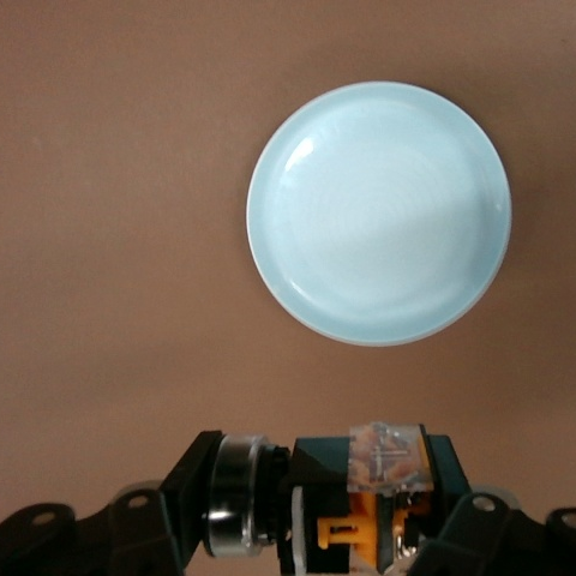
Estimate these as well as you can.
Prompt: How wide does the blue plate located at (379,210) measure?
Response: 0.186m.

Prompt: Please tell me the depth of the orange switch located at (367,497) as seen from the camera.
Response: 0.122m.

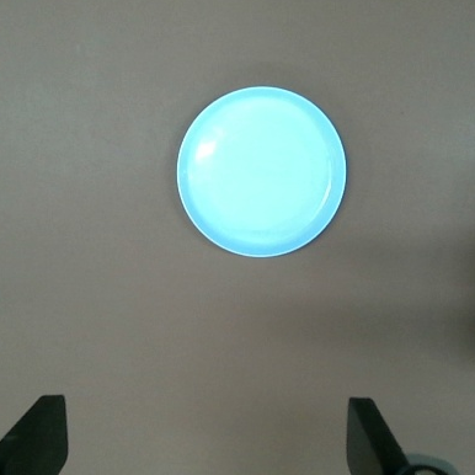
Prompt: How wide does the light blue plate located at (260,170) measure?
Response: 0.186m.

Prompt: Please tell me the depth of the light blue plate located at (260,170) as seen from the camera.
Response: 0.536m.

